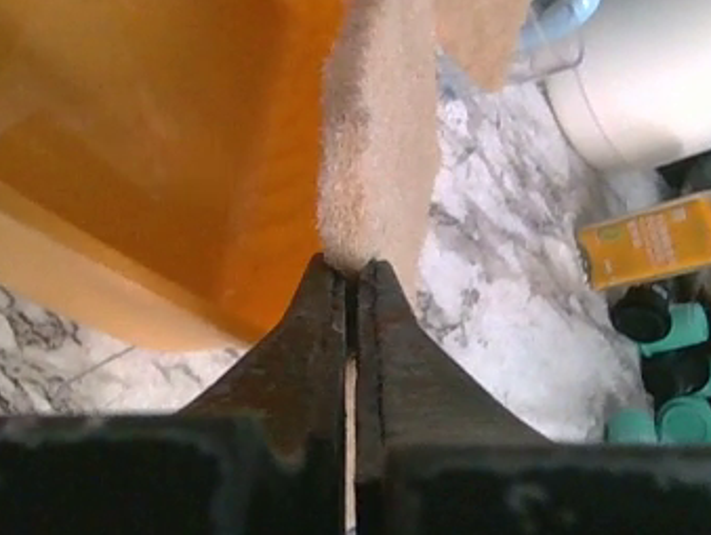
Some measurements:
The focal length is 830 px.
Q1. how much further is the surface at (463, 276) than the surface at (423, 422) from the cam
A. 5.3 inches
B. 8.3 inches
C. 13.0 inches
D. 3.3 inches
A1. C

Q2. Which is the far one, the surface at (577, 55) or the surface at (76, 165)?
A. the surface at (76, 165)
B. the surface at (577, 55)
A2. B

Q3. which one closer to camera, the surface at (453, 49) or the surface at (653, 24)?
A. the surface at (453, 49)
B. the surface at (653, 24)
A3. A

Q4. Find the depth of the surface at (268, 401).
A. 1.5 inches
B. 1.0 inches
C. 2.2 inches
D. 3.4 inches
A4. D

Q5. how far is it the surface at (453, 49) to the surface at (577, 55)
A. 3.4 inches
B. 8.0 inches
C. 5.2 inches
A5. C

